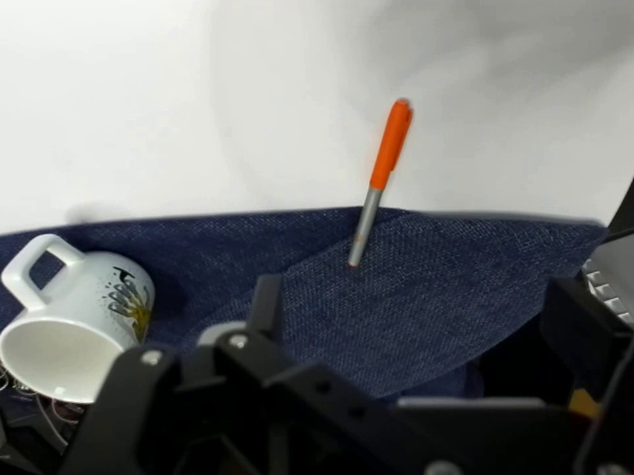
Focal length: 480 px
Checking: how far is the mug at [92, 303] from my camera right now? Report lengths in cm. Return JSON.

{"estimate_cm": 32.8}

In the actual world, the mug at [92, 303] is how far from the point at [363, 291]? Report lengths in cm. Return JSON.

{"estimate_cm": 20.9}

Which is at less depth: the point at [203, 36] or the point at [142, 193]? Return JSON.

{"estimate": "point at [203, 36]"}

